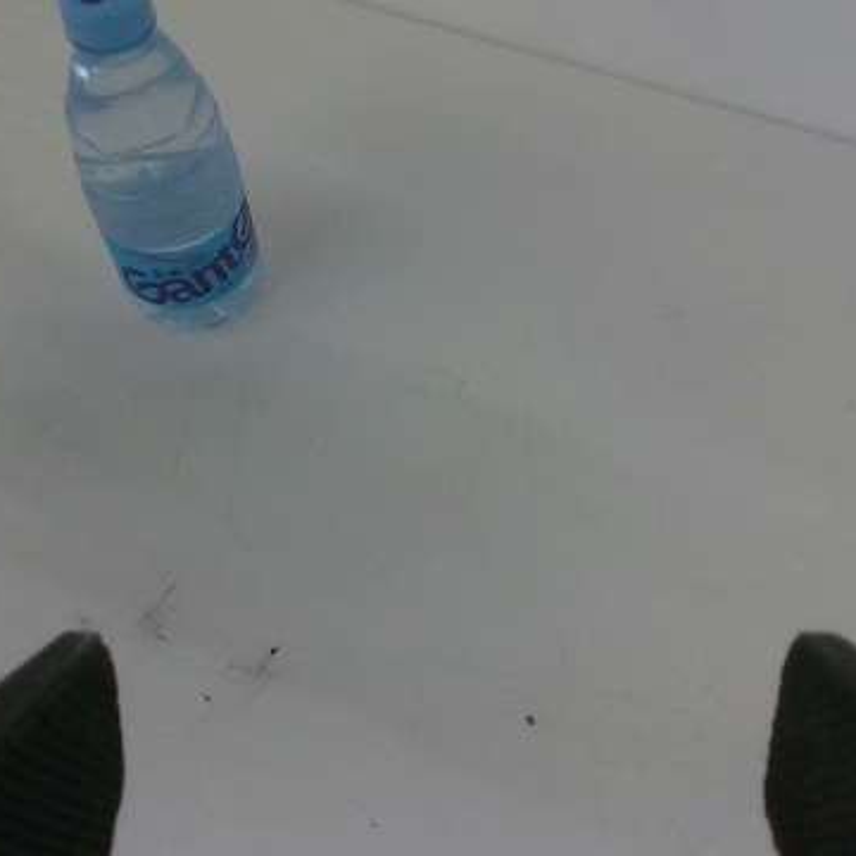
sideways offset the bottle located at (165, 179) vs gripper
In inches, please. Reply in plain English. In the left-right direction, the bottle located at (165, 179) is displaced from the claw by 3.7 inches to the left.
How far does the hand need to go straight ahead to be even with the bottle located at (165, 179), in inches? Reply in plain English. Along where the gripper points, the separation between its tips and the bottle located at (165, 179) is 13.0 inches.
